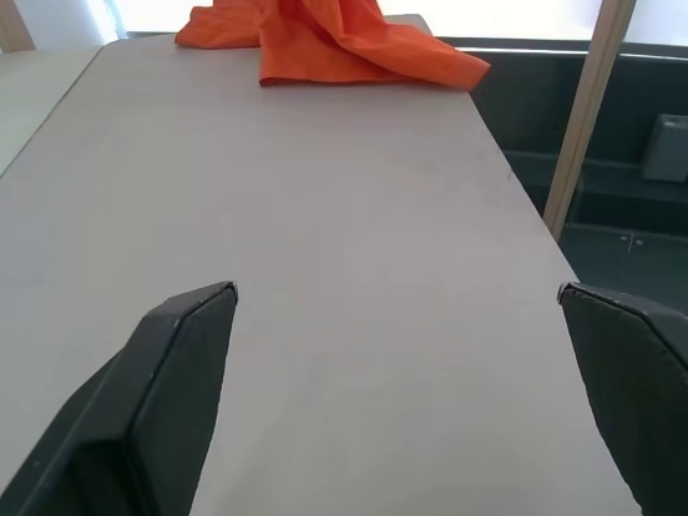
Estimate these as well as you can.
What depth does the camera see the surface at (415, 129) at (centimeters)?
around 39.4 centimeters
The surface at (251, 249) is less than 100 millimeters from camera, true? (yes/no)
no
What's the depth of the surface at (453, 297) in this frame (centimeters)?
around 25.0 centimeters
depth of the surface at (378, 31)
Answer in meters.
around 0.492 meters
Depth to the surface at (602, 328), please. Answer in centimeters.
around 8.6 centimeters
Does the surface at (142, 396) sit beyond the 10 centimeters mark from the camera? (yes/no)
no
